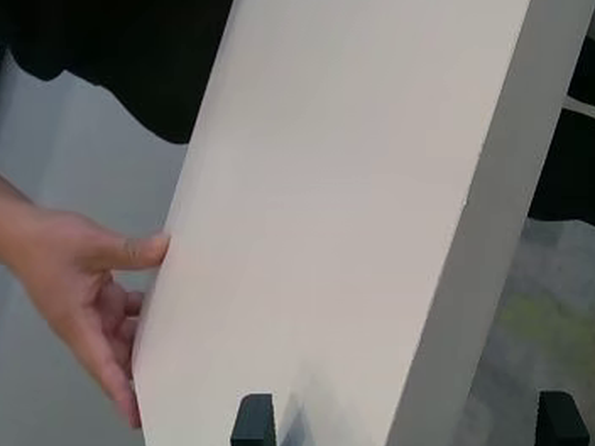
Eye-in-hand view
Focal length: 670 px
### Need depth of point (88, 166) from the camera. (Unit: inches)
Approximately 52.6 in.

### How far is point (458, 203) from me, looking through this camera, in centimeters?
12.9 cm from the camera.

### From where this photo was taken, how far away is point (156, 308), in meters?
Close to 0.444 m.

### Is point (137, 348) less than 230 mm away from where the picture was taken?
No.

